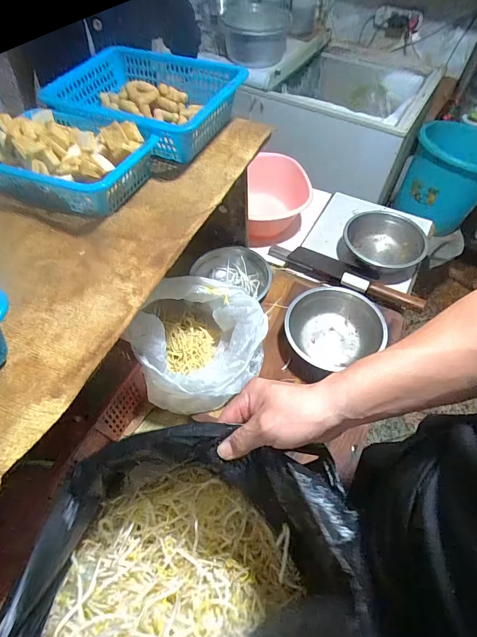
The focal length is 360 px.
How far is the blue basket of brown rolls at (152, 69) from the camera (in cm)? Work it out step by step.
Endpoints: (73, 68), (223, 128)
Physical span ~ 27.1 cm
Span in pixels = sqrt((223 - 73)**2 + (128 - 68)**2) = 162 px
Depth = focal length * physical span / span in pixels = 360 * 27.1 / 162 = 60.2 cm
